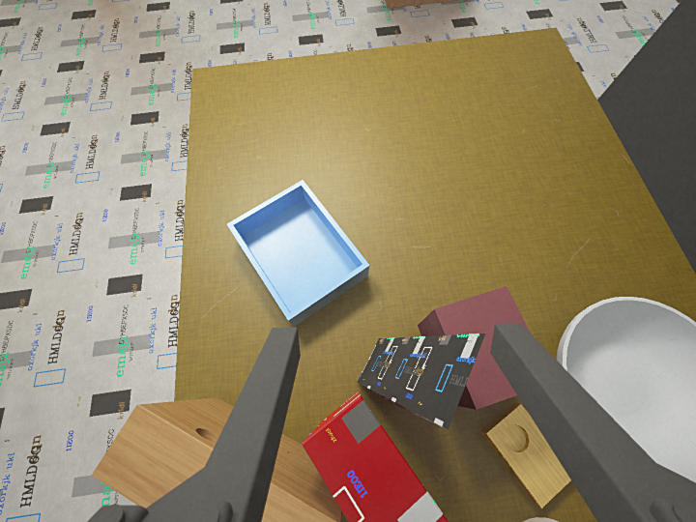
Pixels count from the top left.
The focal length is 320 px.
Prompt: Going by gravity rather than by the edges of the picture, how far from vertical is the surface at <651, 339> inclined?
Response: 48°

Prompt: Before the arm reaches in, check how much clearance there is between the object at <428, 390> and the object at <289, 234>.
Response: 56 mm

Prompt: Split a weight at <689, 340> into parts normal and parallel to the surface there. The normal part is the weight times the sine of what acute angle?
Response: 22°

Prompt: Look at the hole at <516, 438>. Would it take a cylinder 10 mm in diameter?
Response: yes

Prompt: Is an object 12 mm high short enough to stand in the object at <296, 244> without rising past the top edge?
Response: yes

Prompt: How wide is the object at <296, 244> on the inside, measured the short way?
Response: 79 mm

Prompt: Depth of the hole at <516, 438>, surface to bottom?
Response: 5 mm

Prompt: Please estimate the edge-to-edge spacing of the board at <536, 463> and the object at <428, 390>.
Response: 70 mm

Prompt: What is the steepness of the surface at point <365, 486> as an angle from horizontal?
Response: 0°

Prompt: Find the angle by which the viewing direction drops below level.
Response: 69°

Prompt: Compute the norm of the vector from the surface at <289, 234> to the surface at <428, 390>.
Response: 224 mm

